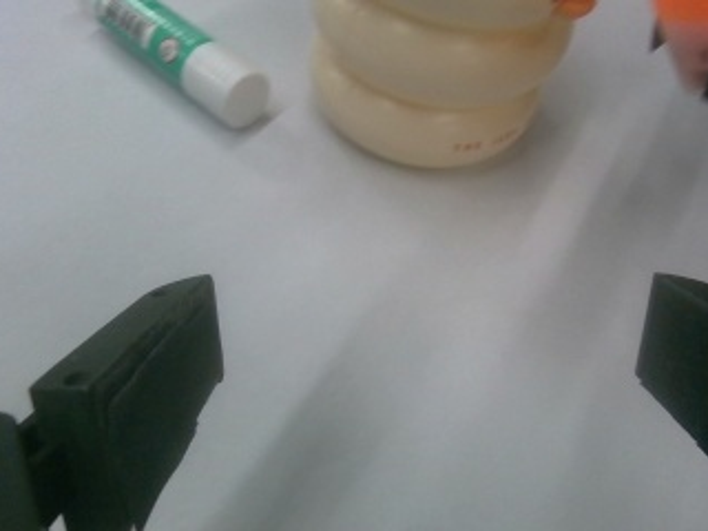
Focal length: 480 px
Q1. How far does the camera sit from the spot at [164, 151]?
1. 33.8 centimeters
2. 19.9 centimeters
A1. 2.

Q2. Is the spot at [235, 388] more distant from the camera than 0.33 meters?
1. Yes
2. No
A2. 2.

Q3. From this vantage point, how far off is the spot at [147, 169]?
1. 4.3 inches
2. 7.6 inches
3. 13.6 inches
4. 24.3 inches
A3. 2.

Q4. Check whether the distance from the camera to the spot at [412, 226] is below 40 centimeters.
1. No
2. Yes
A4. 2.

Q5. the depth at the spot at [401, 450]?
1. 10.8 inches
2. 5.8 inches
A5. 2.

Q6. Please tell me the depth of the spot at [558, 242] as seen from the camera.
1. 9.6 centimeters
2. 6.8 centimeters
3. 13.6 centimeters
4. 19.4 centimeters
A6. 4.

